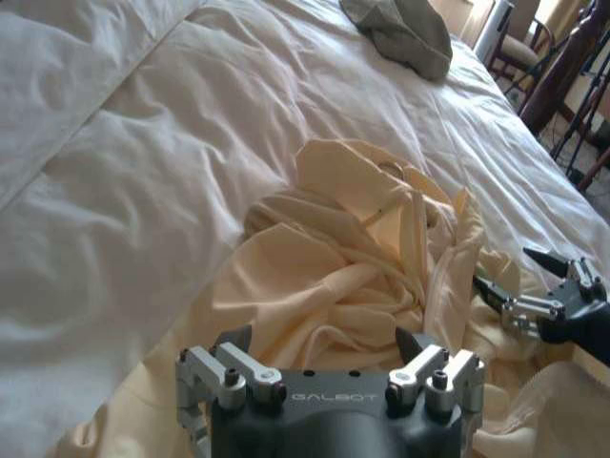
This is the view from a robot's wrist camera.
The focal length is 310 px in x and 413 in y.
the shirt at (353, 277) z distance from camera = 341 mm
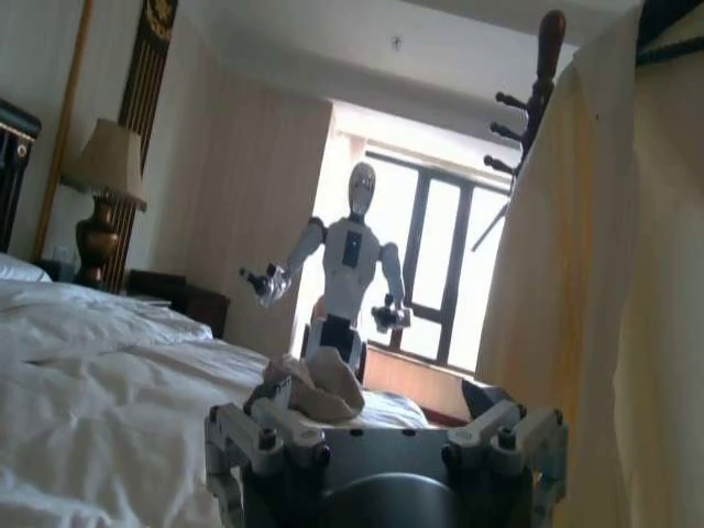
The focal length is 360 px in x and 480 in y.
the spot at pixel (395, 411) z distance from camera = 1313 mm
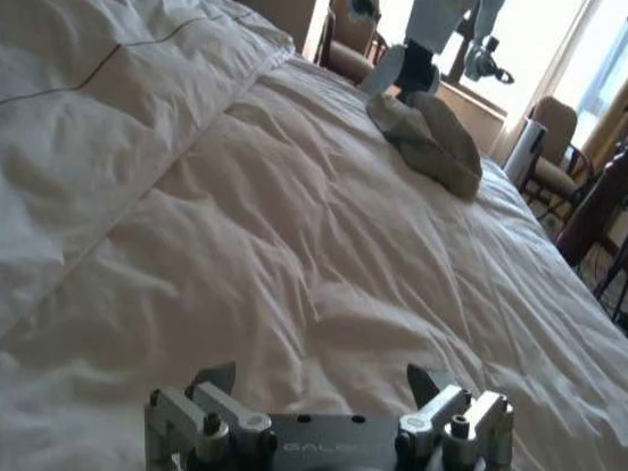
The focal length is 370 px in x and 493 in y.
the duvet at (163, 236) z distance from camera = 484 mm
